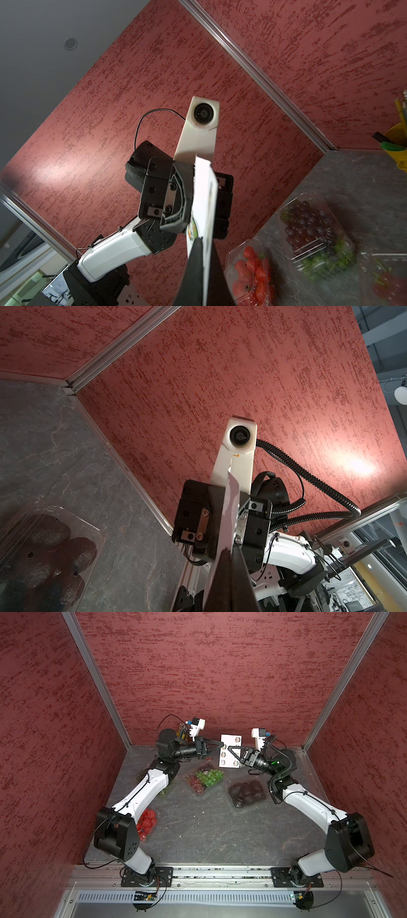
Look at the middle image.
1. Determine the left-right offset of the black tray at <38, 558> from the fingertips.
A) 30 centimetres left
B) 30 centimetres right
A)
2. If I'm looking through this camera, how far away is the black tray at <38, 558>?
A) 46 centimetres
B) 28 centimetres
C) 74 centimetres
B)
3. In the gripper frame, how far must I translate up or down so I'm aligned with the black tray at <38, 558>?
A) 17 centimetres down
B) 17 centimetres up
A)
